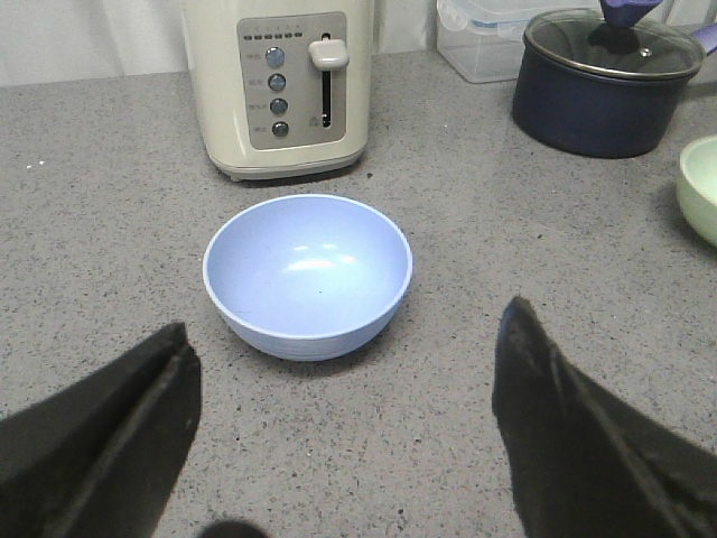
Prompt: Which way is the white appliance located at (280, 67) from the hand, and how far along each of the hand's axes? Answer in cm.
Response: left 5.5; up 5.1; forward 35.0

